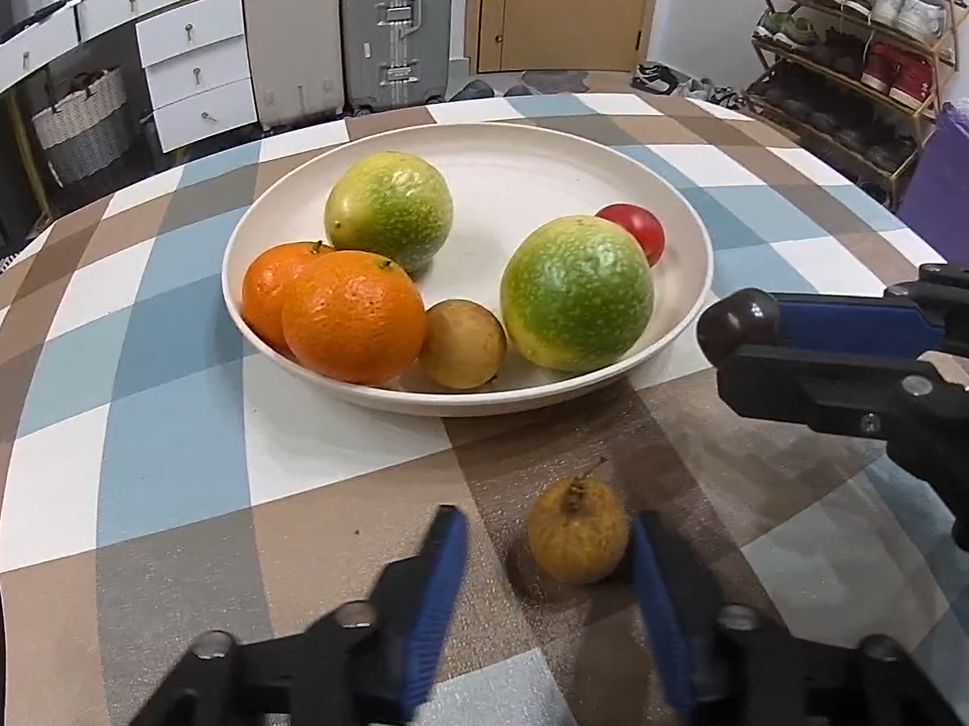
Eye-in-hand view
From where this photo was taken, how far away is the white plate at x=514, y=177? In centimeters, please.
24.7
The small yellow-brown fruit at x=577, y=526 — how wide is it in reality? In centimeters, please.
2.4
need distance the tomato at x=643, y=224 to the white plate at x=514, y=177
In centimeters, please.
9.8
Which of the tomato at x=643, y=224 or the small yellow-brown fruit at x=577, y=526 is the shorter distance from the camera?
small yellow-brown fruit
